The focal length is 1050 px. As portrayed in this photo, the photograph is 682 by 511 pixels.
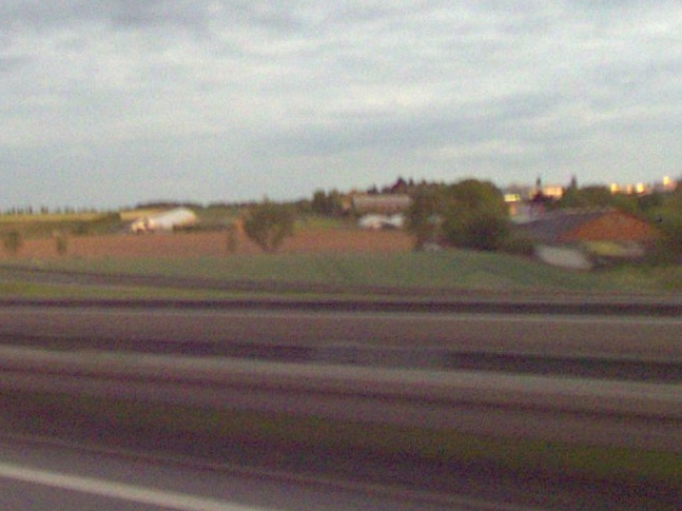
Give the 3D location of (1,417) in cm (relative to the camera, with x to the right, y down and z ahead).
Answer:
(-351, 163, 1045)

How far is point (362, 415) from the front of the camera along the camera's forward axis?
7.33m

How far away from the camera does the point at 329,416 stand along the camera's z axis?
7453 millimetres

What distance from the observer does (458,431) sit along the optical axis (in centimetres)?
697

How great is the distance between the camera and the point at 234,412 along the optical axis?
7895 mm

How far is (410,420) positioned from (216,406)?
5.37 ft

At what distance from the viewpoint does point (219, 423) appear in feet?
31.2

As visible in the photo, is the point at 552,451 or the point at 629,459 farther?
the point at 552,451

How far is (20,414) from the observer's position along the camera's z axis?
10.4 metres

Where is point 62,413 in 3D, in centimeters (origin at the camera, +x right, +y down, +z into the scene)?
(-273, 151, 1000)

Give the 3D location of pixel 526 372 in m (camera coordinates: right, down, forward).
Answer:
(1.64, 1.05, 10.03)

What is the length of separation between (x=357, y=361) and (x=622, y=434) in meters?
4.84

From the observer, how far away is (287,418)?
7718 millimetres

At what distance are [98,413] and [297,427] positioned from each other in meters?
1.93

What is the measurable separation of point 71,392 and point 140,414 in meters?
1.14

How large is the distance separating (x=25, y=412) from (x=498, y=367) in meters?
4.68

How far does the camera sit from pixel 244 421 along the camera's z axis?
31.2ft

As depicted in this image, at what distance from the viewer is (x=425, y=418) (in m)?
7.06

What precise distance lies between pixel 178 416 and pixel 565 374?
136 inches
